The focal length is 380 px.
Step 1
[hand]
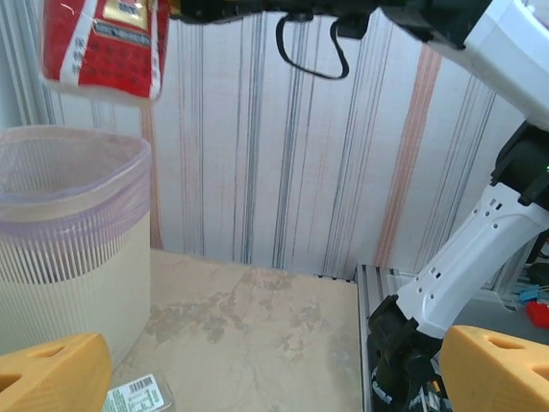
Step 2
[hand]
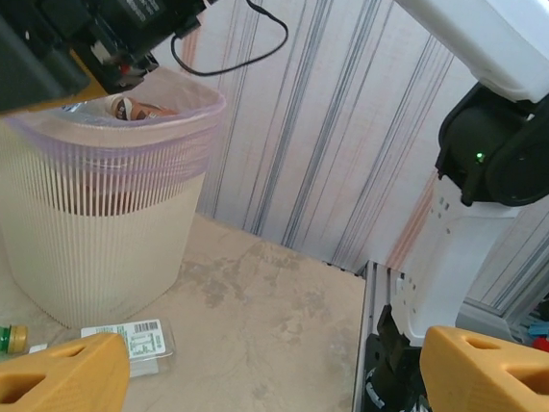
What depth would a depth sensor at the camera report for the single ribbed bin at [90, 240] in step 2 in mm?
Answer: 396 mm.
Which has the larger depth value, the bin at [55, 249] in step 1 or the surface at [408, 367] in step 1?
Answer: I think the surface at [408, 367] in step 1.
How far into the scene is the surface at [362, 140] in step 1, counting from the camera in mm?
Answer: That's 718 mm.
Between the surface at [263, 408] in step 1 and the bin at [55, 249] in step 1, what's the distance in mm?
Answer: That's roughly 340 mm.
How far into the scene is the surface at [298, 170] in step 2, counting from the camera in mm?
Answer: The depth is 757 mm.
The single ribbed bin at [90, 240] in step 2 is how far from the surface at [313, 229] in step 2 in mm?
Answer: Looks like 498 mm.
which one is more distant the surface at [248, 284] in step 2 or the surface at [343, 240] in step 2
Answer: The surface at [343, 240] in step 2 is further.
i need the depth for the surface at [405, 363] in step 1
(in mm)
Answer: It's roughly 470 mm from the lens.
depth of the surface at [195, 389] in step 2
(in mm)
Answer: 461 mm.
